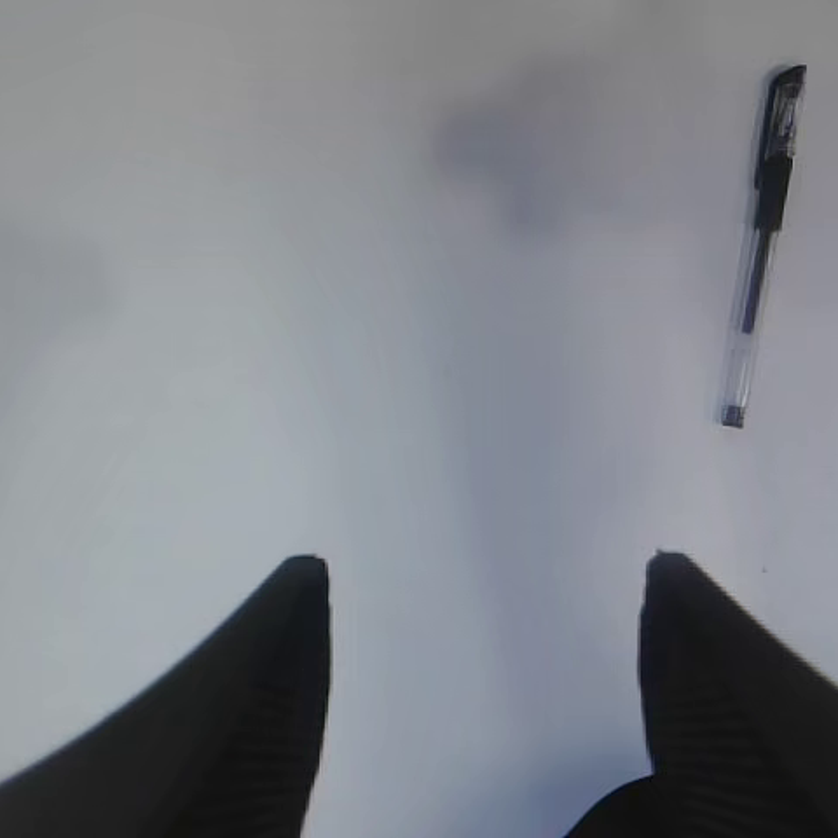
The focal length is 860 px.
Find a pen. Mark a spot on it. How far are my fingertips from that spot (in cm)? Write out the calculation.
Where the fingertips would meet: at (488, 616), depth: about 12.0 cm
Pen: at (788, 88), depth: about 35.5 cm
Ahead = object depth - fingertip depth = 35.5 - 12.0 = 23.5 cm
Right of the fingertips: about 12.8 cm
Down from the fingertips: about -15.6 cm
Straight-line distance = sqrt(ahead^2 + right^2 + down^2) = sqrt(23.5^2 + 12.8^2 + (-15.6)^2) = 31.0 cm
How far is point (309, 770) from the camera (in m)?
0.109
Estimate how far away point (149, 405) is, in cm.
32.6
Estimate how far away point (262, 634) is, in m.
0.094
